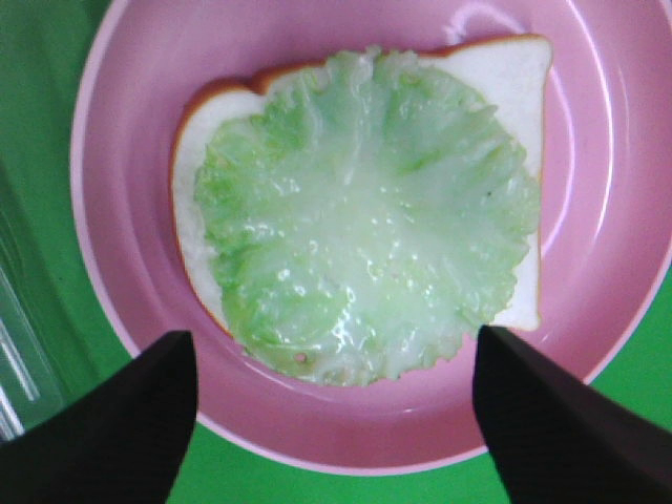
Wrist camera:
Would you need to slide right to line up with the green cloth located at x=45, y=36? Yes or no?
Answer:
no
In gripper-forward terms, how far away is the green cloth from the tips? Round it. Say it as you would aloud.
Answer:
eight centimetres
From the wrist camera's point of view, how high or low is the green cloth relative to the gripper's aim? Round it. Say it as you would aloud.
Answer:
seven centimetres up
